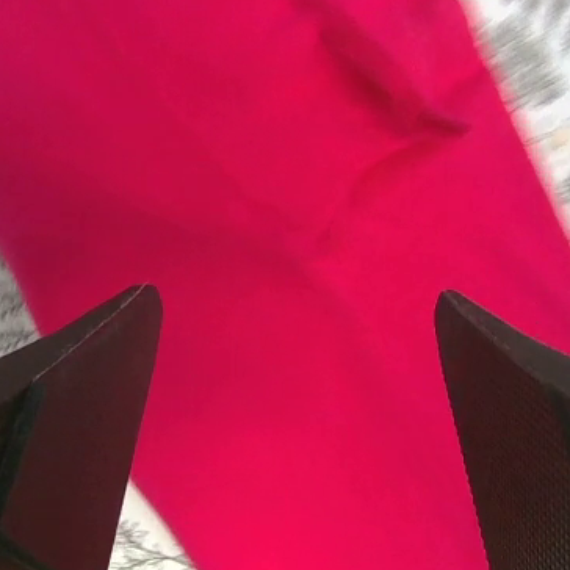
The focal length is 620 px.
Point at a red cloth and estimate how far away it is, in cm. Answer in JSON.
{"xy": [193, 74], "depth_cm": 23.4}
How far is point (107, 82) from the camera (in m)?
0.22
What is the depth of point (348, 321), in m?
0.26
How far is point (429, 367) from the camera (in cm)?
27.4
